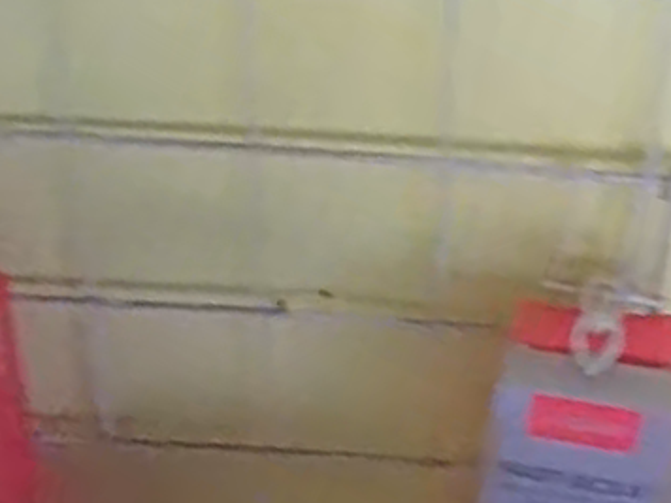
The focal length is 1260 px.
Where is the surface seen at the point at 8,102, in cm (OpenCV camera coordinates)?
(-9.6, -4.3, 38.3)

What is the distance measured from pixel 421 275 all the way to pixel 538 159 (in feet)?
0.183

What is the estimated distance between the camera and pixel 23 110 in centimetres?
38.3

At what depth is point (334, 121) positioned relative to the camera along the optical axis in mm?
374

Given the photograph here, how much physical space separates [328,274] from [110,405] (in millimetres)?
91

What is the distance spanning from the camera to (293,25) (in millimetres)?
362

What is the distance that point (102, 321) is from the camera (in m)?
0.420

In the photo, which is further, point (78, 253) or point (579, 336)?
point (78, 253)

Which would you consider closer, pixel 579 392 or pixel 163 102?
pixel 579 392

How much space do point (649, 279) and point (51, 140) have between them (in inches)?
7.29

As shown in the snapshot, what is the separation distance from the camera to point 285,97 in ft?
1.221

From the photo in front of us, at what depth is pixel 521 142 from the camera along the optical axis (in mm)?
371

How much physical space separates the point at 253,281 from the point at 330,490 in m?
0.091

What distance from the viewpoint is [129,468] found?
45.0cm

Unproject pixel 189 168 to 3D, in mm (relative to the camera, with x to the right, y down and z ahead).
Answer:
(-45, -25, 395)

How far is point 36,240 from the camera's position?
417 mm

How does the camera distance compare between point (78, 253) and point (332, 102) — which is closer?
point (332, 102)

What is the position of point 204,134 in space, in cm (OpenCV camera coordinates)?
(-3.9, -3.5, 38.5)

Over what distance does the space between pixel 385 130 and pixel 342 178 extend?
21mm

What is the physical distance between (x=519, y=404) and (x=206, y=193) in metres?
0.122

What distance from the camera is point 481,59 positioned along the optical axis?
0.360m
